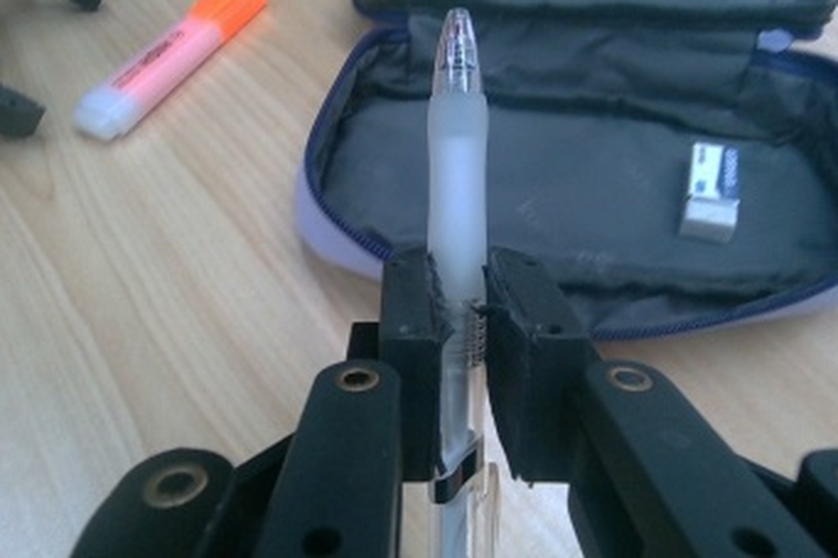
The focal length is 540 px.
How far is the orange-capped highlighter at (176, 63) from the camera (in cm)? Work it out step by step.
True size: about 2.3 cm
Edges: (156, 40), (188, 77)
Size in the image = sqrt((188 - 156)^2 + (77 - 40)^2) = 49 px
Distance from the camera = focal length * true size / size in the image = 540 * 2.3 / 49 = 25.3 cm
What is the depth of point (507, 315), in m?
0.08
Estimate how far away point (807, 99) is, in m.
0.22
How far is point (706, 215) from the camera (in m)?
0.20
